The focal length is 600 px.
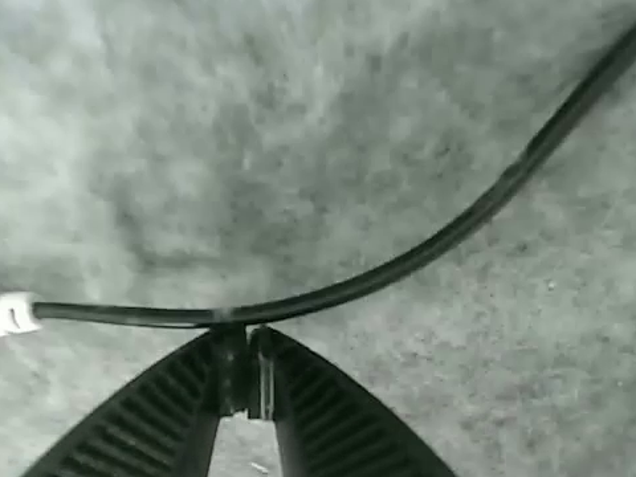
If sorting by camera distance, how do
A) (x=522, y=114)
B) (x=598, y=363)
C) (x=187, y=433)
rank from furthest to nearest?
(x=598, y=363)
(x=522, y=114)
(x=187, y=433)

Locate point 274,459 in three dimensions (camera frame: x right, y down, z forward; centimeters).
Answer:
(-1.1, 5.5, 14.9)

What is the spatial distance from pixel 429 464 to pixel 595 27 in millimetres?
79

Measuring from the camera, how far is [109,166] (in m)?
0.12

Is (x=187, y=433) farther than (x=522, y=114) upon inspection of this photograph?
No

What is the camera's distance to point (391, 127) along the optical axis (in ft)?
0.38

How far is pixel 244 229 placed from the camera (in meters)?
0.12

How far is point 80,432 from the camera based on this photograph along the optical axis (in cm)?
9.0

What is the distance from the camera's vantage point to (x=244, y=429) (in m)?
0.15

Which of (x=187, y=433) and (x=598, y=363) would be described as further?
(x=598, y=363)

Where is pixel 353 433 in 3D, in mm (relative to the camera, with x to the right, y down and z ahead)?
(6, 31, 96)

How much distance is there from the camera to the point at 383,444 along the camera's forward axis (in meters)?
0.09

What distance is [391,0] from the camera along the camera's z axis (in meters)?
0.11

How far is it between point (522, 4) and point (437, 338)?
0.226 ft

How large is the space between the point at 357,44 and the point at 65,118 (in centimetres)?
5.8

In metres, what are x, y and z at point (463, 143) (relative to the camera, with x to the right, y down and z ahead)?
(0.028, -0.018, 0.117)

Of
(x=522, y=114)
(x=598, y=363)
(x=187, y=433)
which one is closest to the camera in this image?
(x=187, y=433)

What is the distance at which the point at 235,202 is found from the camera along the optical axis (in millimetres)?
122

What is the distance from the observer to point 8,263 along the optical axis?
129 millimetres

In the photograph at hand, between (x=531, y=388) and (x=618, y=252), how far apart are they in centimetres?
3.6

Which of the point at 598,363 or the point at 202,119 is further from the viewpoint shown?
the point at 598,363

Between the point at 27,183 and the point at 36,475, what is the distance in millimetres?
63

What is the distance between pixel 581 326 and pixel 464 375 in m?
0.03
